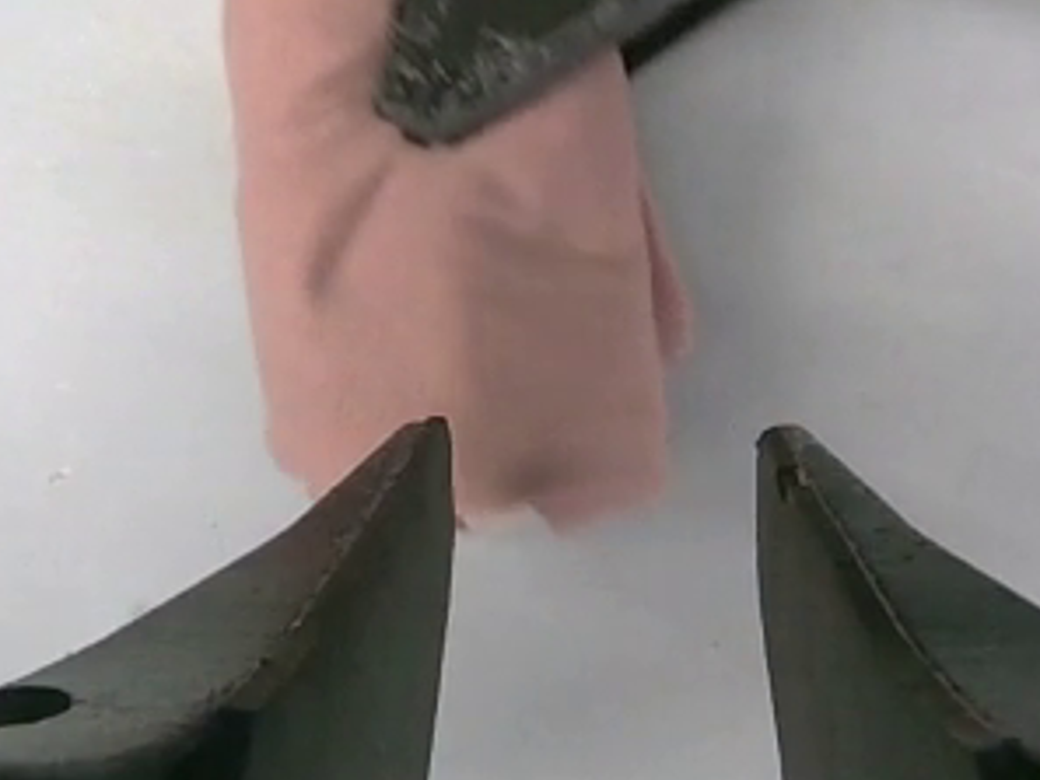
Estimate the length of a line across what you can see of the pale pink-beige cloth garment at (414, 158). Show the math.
Real size ≈ 5.1 cm
Opposite edges: (241, 179), (630, 133)
Size in the image = sqrt((630 - 241)^2 + (179 - 133)^2) = 392 px
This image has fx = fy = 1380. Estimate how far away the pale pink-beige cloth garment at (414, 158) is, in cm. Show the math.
Depth = focal length * real size / size in the image = 1380 * 5.1 / 392 = 18.0 cm
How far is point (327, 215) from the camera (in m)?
0.17
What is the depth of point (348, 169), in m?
0.17
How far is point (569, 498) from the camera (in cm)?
17.5
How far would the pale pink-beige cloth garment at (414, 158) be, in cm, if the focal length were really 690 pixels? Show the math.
Depth = focal length * real size / size in the image = 690 * 5.1 / 392 = 9.0 cm
